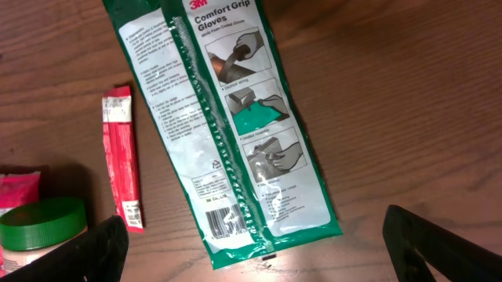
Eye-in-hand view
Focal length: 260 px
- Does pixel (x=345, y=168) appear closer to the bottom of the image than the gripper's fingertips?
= No.
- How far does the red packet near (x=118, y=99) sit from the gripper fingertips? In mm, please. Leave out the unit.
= 211
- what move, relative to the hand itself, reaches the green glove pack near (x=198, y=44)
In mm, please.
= 46 left, 55 up and 167 forward
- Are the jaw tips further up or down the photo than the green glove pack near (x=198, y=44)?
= Down.
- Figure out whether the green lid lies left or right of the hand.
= left
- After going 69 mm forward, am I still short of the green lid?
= Yes.
